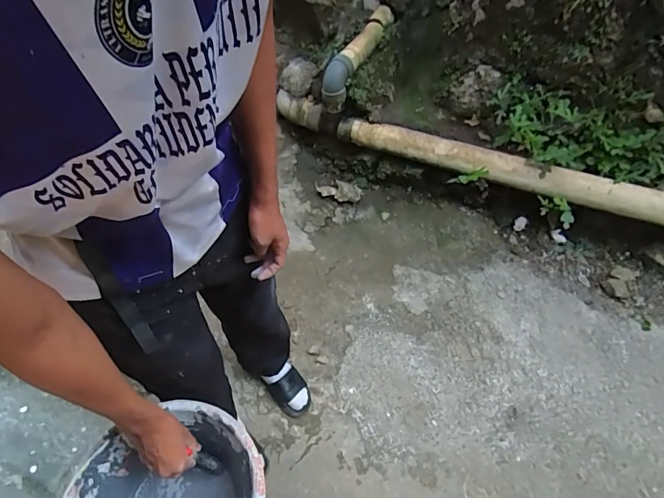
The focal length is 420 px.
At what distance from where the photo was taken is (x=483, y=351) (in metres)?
1.492

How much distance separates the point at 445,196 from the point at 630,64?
0.713 metres

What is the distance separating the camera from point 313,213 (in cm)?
178.6

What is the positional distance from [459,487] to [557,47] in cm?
144.8

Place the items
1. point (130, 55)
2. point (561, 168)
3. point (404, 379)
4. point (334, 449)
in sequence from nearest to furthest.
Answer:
point (130, 55)
point (334, 449)
point (404, 379)
point (561, 168)

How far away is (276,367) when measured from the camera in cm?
130.1

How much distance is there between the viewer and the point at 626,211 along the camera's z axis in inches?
62.07

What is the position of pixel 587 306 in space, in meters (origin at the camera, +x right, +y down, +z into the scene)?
(0.952, 0.220, 1.640)

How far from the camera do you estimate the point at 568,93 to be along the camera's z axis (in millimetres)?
1576

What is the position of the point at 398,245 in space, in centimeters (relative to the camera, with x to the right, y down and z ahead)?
(26.3, -0.9, 173.0)

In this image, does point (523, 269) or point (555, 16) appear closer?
point (555, 16)

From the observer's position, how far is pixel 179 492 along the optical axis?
0.744 m

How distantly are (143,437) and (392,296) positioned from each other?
114.8 cm

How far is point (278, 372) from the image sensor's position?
4.306 ft

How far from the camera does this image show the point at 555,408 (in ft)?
4.555

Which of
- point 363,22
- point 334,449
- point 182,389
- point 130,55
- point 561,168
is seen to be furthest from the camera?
point 363,22

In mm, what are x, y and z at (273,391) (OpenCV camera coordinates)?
(-187, 453, 1301)

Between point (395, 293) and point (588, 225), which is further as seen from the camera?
point (588, 225)

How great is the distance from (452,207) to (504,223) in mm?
228

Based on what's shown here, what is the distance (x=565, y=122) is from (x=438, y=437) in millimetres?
1193

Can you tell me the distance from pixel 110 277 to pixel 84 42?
1.108 ft

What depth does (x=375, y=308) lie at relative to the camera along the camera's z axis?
1.563 metres

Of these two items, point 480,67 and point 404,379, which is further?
point 480,67
